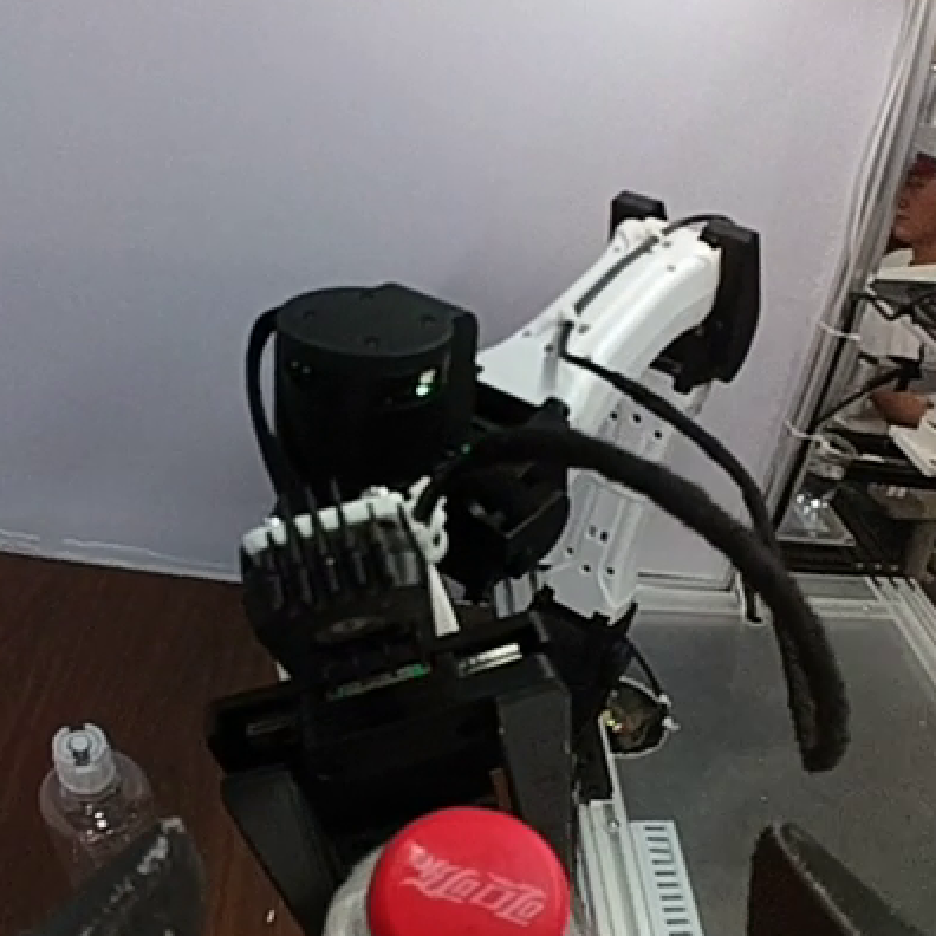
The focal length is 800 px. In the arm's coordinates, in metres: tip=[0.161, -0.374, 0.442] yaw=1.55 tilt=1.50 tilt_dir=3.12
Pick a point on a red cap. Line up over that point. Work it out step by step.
Red cap: pixel (469, 901)
Spot straight below the gripper: (465, 919)
Gap right in the picture ≈ 0.000 m
Gap up in the picture ≈ 0.003 m
Picture right, in the arm's axes = (cos(yaw), sin(yaw)) = (cos(1.55), sin(1.55)) = (0.021, 1.000)
Picture up, in the arm's axes = (-sin(yaw), cos(yaw)) = (-1.000, 0.021)
Move = gap right * picture right + gap up * picture up = 0.000 * (0.021, 1.000) + 0.003 * (-1.000, 0.021) = (-0.003, 0.000) m
Goal = tip + move = (0.161, -0.374) + (-0.003, 0.000) = (0.158, -0.374) m
Length of the move = sqrt((-0.003)^2 + 0.000^2) = 0.003 m
Lined up already (within 0.02 m)? 0.003 < 0.02, so yes
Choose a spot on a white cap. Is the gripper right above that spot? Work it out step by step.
White cap: pixel (81, 757)
Spot straight below the gripper: (465, 919)
Gap right in the picture ≈ -0.182 m
Gap up in the picture ≈ 0.189 m
Picture right, in the arm's axes = (cos(yaw), sin(yaw)) = (cos(1.55), sin(1.55)) = (0.021, 1.000)
Picture up, in the arm's axes = (-sin(yaw), cos(yaw)) = (-1.000, 0.021)
Move = gap right * picture right + gap up * picture up = -0.182 * (0.021, 1.000) + 0.189 * (-1.000, 0.021) = (-0.193, -0.178) m
Goal = tip + move = (0.161, -0.374) + (-0.193, -0.178) = (-0.032, -0.552) m
Length of the move = sqrt((-0.193)^2 + (-0.178)^2) = 0.263 m
Lined up (within 0.02 m)? 0.263 >= 0.02, so no
